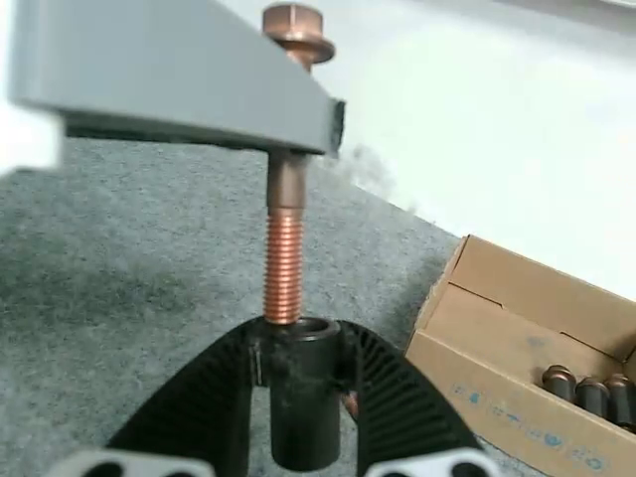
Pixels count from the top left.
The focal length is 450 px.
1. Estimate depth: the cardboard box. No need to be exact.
349 millimetres
